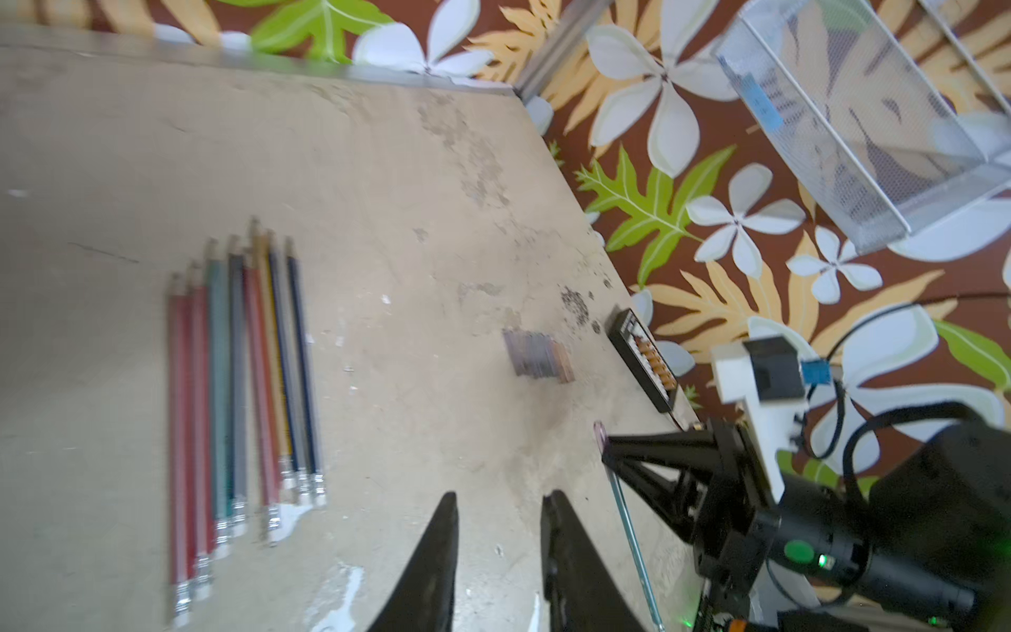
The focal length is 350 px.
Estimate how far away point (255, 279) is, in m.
0.255
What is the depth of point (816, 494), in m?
0.233
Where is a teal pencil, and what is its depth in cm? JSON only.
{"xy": [216, 266], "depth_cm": 24.3}
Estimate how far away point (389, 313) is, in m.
0.316
